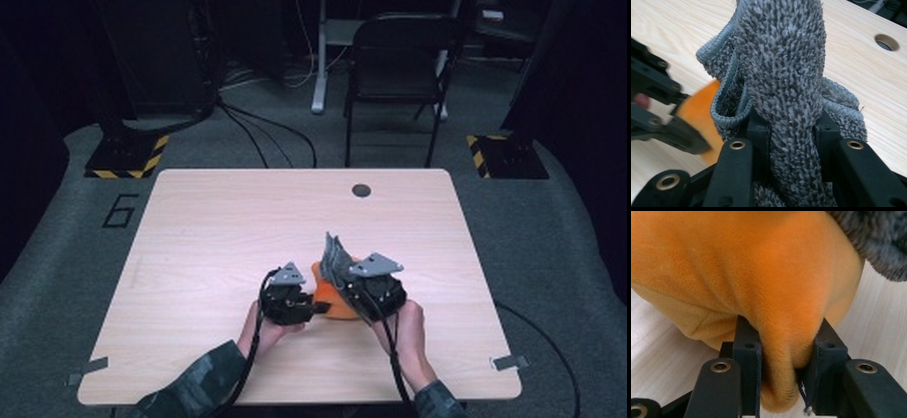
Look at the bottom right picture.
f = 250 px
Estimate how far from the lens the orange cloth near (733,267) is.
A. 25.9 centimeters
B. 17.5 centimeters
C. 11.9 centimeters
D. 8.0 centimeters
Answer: D.
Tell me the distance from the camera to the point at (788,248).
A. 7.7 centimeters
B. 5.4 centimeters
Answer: A.
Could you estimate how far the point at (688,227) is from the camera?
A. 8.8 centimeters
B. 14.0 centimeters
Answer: A.
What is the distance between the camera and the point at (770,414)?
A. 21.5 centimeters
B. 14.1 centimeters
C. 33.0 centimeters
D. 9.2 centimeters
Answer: B.
